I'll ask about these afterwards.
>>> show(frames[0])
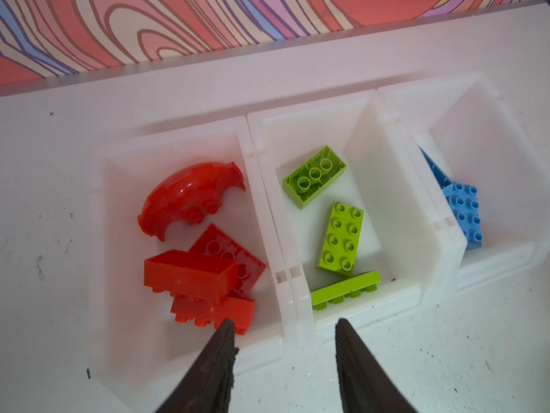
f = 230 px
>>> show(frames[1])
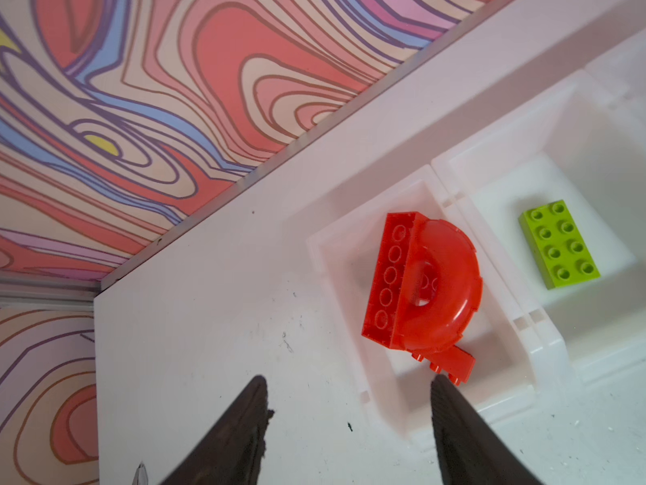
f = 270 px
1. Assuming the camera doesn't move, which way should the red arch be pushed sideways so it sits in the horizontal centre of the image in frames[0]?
right
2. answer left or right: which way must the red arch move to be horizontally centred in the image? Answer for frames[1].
left
